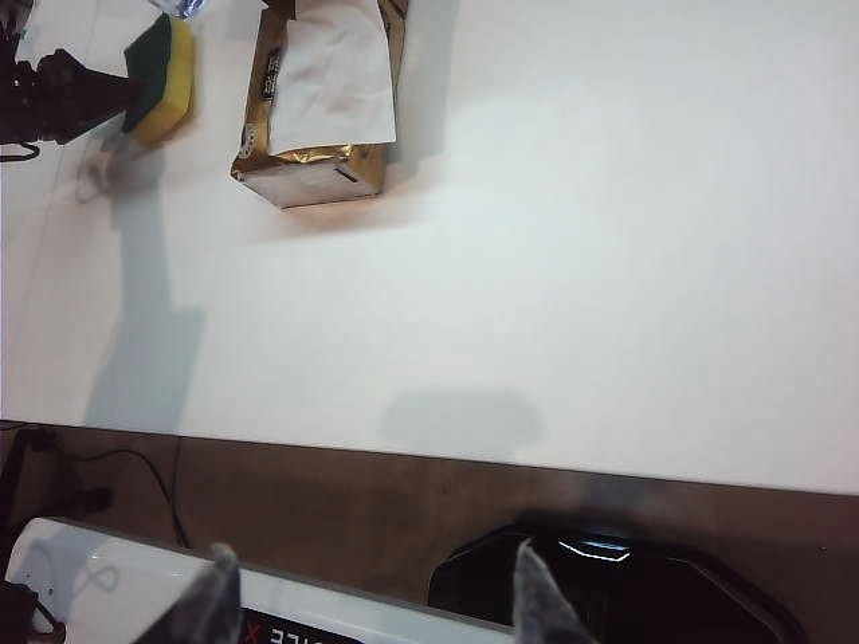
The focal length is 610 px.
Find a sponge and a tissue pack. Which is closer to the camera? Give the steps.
Sponge: at (160, 59), depth ≈ 56.3 cm
Tissue pack: at (314, 108), depth ≈ 39.9 cm
Compare the depths: 39.9 < 56.3
Answer: tissue pack
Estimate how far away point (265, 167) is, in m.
0.414
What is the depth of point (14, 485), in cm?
180.0
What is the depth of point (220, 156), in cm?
53.4
